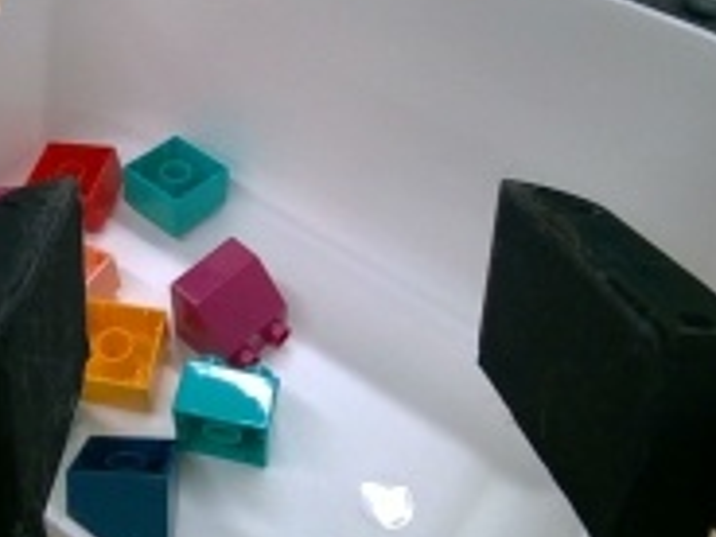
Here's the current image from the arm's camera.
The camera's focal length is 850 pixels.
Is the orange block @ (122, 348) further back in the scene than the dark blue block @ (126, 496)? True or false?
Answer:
True
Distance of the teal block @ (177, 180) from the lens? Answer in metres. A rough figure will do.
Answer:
0.34 m
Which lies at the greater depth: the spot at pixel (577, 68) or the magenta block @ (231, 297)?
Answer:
The magenta block @ (231, 297)
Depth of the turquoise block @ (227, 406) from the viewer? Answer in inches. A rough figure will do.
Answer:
11 in
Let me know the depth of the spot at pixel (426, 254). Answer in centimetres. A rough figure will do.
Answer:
33 cm
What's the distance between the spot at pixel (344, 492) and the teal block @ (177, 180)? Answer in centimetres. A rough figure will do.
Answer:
14 cm
